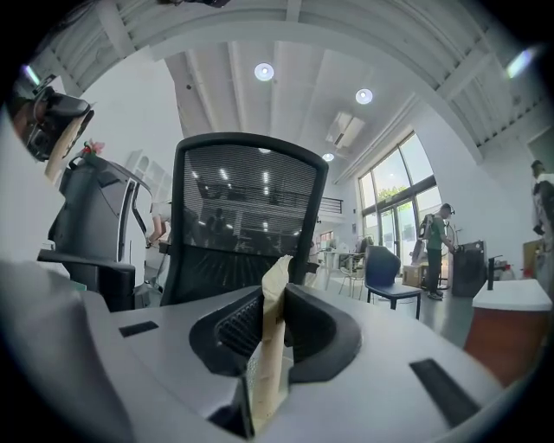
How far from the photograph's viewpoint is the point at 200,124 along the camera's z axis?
4.73 metres

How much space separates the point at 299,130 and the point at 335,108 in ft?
5.68

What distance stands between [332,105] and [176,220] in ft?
18.75

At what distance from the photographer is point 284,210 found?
1.252 ft

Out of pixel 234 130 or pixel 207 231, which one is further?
pixel 234 130

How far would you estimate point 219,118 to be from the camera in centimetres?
472.0

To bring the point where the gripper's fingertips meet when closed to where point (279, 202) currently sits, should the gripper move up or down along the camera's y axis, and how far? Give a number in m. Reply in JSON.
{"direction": "up", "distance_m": 0.106}

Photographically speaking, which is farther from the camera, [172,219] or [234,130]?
[234,130]

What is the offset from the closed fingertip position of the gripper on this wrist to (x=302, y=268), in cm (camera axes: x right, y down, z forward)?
(8.5, 10.1, 29.2)

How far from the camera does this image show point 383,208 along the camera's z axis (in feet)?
12.78

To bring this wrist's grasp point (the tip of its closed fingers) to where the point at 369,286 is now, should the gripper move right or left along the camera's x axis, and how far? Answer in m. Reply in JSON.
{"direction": "right", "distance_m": 0.813}

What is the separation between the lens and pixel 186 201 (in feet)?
1.15

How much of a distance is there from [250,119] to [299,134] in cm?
224.0

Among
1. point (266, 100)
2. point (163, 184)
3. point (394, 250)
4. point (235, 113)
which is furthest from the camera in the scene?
point (235, 113)

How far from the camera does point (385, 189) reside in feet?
12.72

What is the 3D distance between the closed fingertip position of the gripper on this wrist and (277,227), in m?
0.28

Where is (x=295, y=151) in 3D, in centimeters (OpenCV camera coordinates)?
(4.9, -18.8, 33.4)

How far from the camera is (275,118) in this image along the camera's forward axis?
4.54 metres

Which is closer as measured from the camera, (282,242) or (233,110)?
(282,242)

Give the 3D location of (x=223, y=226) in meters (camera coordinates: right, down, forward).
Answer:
(-0.159, 0.018, 0.368)

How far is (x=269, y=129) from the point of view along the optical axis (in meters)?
5.26

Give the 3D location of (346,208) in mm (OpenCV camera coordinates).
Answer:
(3351, -594, 5936)

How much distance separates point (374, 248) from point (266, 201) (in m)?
1.30

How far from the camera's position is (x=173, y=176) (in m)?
0.33

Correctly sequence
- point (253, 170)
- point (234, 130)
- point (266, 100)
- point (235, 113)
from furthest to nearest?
point (234, 130)
point (235, 113)
point (266, 100)
point (253, 170)

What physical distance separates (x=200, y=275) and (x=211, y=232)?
0.15 meters

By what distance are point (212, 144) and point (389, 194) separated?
5319 mm
